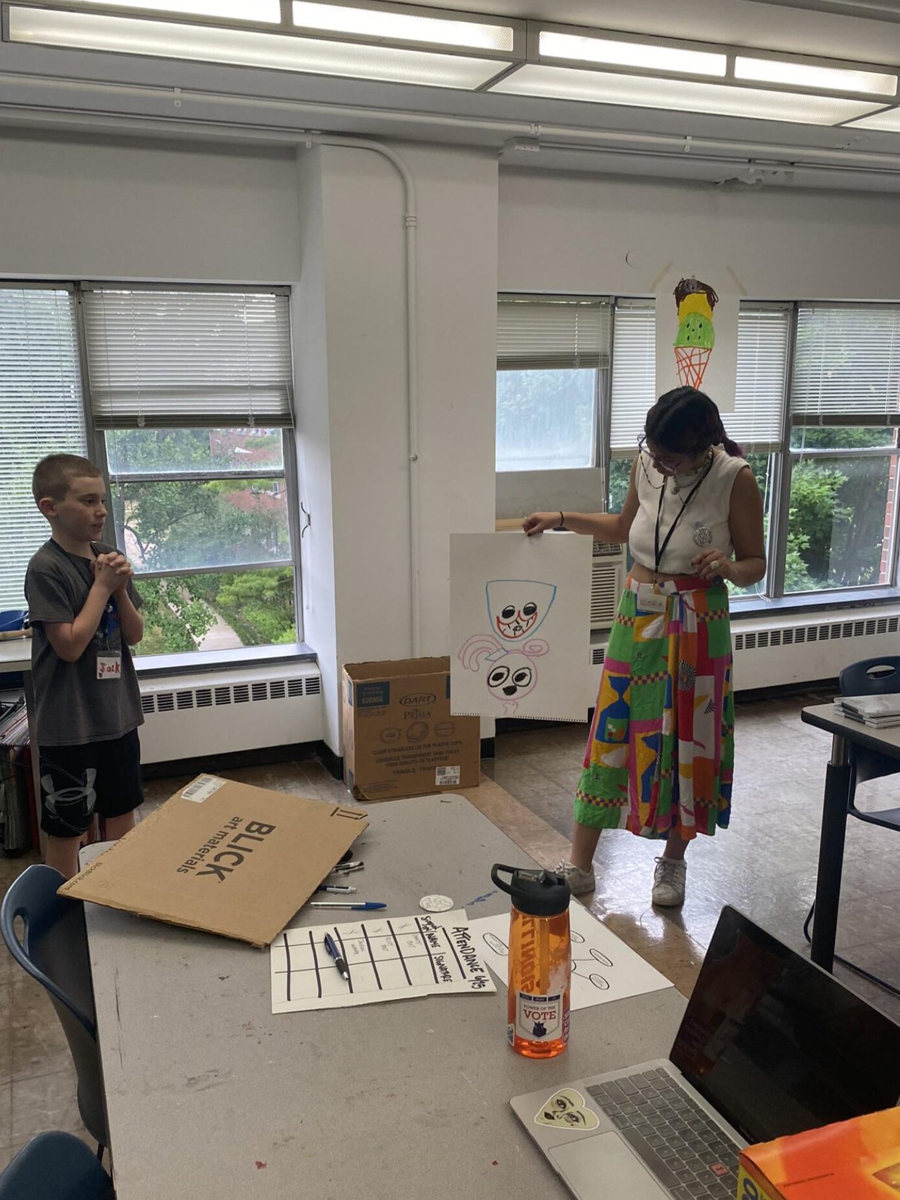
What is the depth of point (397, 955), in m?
1.456
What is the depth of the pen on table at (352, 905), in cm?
163.6
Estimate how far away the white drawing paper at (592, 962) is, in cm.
147.3
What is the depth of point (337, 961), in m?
1.471
